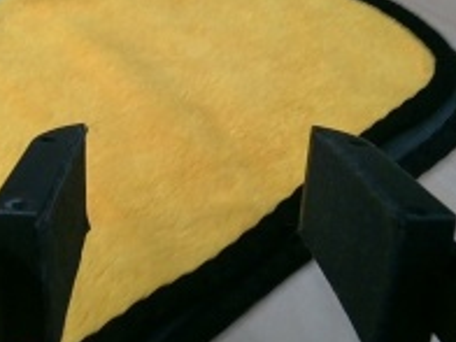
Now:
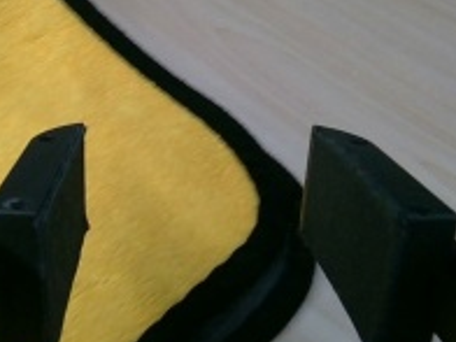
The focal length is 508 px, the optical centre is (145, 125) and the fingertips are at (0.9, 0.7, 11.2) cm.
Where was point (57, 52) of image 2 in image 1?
out of view
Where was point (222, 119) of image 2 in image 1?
[394, 10]
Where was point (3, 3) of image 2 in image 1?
out of view
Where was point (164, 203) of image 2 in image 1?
[356, 60]
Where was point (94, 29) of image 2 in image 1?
out of view
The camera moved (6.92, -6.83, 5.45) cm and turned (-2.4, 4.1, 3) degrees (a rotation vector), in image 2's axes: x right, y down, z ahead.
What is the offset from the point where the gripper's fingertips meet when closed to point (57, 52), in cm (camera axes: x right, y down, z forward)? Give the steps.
In image 1: out of view, so can't triangulate
Depth ≈ 21.2 cm
Right of the camera = (x - centre x) × depth / focal length = (57 - 145) × 21.2 / 508 = -3.7 cm
Down from the camera = (y - centre y) × depth / focal length = (52 - 125) × 21.2 / 508 = -3.0 cm
From the fingertips = (right, down, depth) - fingertips = (-3.7, -3.0, 21.2) - (0.9, 0.7, 11.2) = (-4.6, -3.7, 10.0) cm
If I closed now, would that point be between the fingertips? no
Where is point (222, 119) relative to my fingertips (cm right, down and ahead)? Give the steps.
In image 1: (394, 10)
Lens distortion: small
Without the rotation = (394, 10) rotated by (2.4, -4.1, -3) degrees = (346, -20)
Shift in y = -20 - 119 = -139 px
Pixels from centre = -20 - 125 = -145 px
Depth = (focal length × move down - pixels from centre × move ahead) / shift = (508 × (-6.83) - (-145) × 5.45) / (-139) = (-3469.64 - (-790.25)) / (-139) = -2679.39 / (-139) = 19.3 cm
Right of the camera = (x - centre x) × depth / focal length = (222 - 145) × 19.3 / 508 = 2.9 cm
Down from the camera = (y - centre y) × depth / focal length = (119 - 125) × 19.3 / 508 = -0.2 cm
From the fingertips = (right, down, depth) - fingertips = (2.9, -0.2, 19.3) - (0.9, 0.7, 11.2) = (2.0, -0.9, 8.1) cm
If I closed now, would that point be between the fingertips? no
